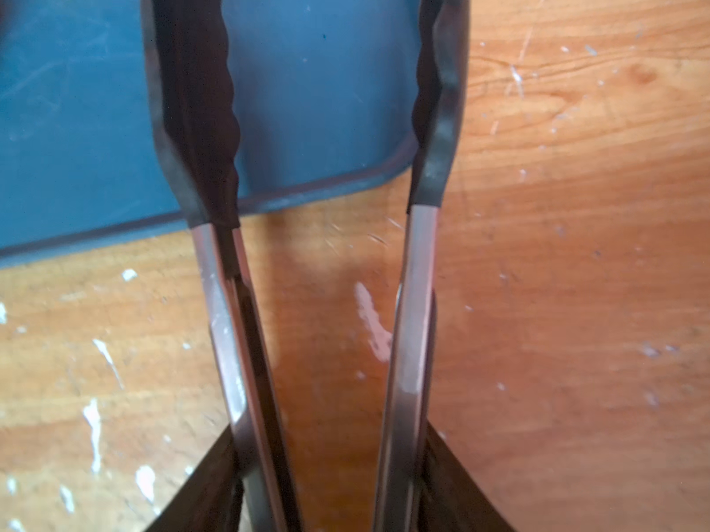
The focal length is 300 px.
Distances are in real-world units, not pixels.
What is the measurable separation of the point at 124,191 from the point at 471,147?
0.433ft

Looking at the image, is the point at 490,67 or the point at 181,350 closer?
the point at 181,350

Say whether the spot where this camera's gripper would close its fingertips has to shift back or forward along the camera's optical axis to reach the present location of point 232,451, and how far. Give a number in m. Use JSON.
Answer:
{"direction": "back", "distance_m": 0.019}

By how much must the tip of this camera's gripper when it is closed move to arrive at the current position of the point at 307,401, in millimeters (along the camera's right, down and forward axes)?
(-9, -5, 6)

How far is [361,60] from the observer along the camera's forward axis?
0.115 metres

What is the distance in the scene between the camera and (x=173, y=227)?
0.096m

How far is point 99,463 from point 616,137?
0.217 meters

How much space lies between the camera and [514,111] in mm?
121

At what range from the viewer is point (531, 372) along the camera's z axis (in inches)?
4.25

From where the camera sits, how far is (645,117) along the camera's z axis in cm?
12.3

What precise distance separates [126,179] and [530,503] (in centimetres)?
17.5

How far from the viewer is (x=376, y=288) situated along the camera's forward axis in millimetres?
109

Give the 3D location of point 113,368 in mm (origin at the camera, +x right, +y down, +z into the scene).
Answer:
(-87, 34, 100)

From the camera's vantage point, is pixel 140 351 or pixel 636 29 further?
pixel 636 29

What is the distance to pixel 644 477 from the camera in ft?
0.346

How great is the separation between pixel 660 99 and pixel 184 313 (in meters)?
0.196

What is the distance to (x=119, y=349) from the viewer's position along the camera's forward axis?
10.1cm

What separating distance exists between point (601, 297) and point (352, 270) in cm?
8.7

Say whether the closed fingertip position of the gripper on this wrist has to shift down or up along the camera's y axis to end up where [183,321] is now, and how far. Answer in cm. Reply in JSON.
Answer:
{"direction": "up", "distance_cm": 3.0}

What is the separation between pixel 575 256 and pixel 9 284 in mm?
211

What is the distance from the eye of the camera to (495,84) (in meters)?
0.122

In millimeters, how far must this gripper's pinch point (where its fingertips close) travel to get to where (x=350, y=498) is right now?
23

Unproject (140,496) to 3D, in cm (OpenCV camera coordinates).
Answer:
(-7.2, 7.3, 9.6)

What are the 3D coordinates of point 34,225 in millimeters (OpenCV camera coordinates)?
(-119, -14, 100)
